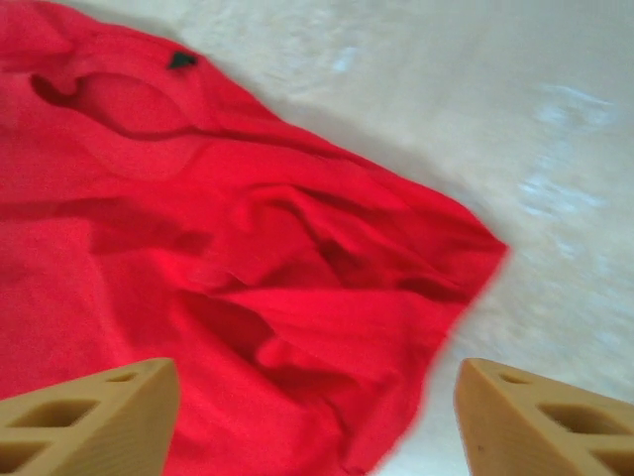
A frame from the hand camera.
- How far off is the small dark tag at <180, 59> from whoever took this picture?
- The depth is 24.4 centimeters.
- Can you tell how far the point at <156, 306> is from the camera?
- Close to 22.9 centimeters.
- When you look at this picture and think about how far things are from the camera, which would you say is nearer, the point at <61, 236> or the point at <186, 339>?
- Pretty sure it's the point at <186, 339>.
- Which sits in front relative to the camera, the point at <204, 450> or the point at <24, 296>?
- Closer: the point at <204, 450>
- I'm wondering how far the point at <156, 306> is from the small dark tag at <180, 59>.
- My estimate is 15.3 centimeters.
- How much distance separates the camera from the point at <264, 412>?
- It's 19.7 centimeters away.
